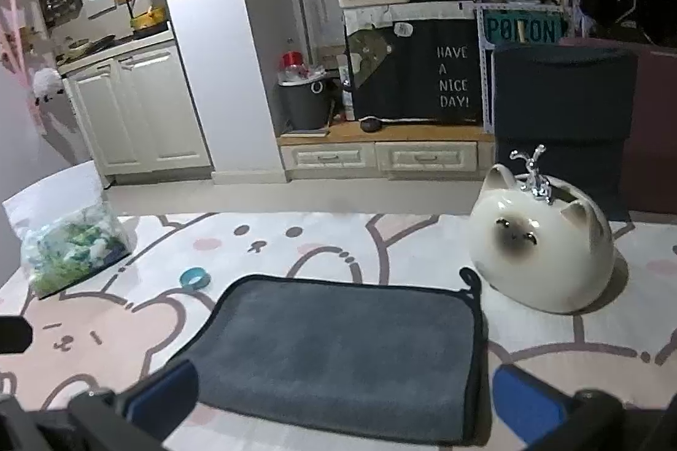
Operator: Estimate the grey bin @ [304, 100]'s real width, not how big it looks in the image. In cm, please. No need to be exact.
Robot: 23 cm
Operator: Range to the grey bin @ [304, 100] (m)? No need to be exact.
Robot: 2.17 m
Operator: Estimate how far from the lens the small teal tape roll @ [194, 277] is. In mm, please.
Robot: 583 mm
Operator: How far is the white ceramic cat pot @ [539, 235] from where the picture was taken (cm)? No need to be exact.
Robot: 42 cm
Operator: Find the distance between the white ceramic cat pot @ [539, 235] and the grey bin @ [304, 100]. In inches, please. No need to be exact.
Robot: 77 in
